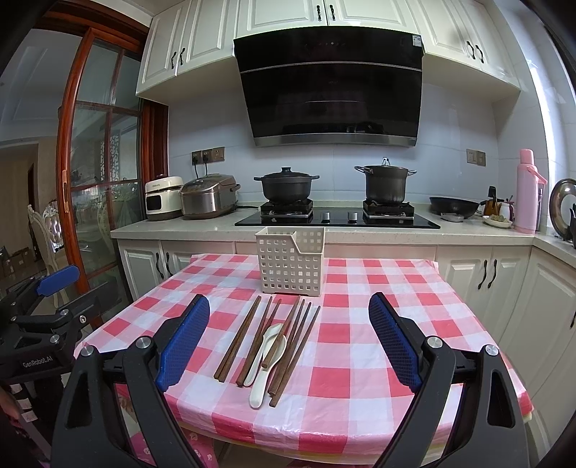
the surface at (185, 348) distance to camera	8.5 centimetres
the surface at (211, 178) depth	106.7 centimetres
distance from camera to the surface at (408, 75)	73.3 centimetres
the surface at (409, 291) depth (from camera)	47.6 centimetres
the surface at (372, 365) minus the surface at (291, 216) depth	-65.5 centimetres
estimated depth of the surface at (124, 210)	129.9 centimetres
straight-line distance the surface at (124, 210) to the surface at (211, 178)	85.4 centimetres
